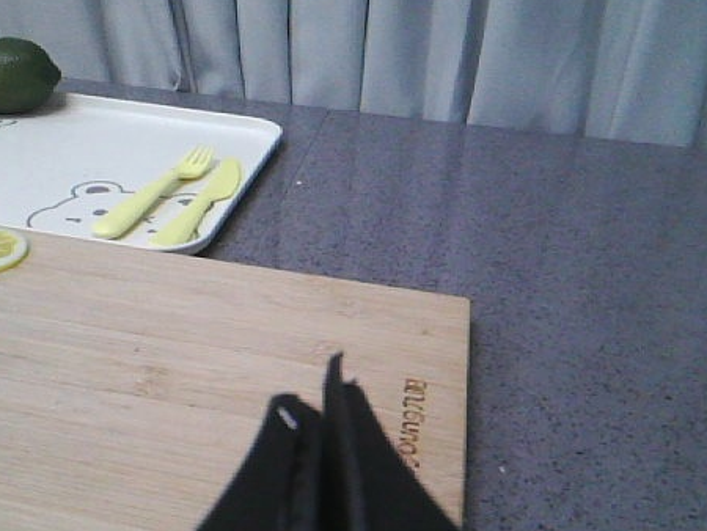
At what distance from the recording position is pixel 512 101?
766 millimetres

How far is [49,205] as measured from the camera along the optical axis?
52.6 cm

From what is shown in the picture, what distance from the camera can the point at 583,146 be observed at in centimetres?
75.3

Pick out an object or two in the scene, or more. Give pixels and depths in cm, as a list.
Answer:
- wooden cutting board (123,399): 34.0 cm

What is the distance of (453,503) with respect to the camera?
1.004ft

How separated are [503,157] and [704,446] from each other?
1.233 feet

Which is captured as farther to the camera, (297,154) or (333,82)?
(333,82)

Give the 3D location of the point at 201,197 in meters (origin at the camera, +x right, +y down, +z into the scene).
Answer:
(-0.110, -0.049, 0.553)

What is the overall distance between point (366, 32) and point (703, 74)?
12.13 inches

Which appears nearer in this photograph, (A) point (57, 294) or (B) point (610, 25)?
(A) point (57, 294)

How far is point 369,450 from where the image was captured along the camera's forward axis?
0.09m

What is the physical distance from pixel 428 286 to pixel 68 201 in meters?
0.26

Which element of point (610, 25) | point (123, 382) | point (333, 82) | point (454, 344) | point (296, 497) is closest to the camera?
point (296, 497)

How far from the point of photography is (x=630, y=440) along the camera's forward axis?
37.6 cm

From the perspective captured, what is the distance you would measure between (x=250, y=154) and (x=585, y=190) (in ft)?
0.92

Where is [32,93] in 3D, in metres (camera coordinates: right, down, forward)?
(-0.281, -0.150, 0.659)

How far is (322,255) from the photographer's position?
508 mm

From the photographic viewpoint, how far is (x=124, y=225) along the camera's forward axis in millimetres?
499
